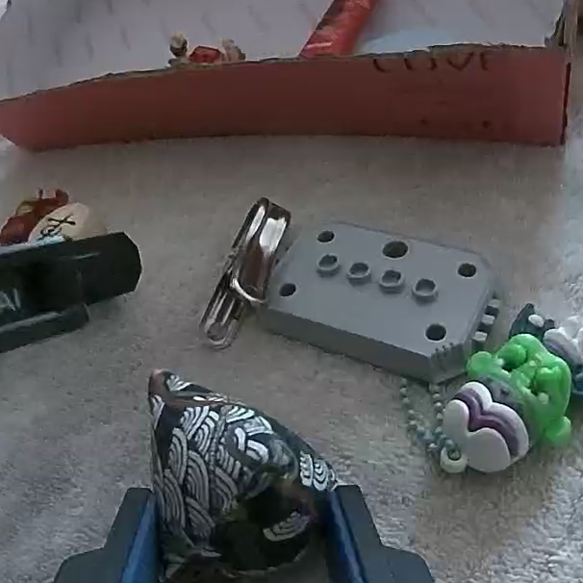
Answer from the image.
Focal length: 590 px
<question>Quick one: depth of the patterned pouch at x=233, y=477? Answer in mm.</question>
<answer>~103mm.</answer>
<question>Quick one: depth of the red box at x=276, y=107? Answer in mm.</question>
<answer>~212mm.</answer>
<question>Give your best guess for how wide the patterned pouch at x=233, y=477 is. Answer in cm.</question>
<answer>~3.6cm.</answer>
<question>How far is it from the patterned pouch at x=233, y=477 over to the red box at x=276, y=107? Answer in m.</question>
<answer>~0.159m.</answer>
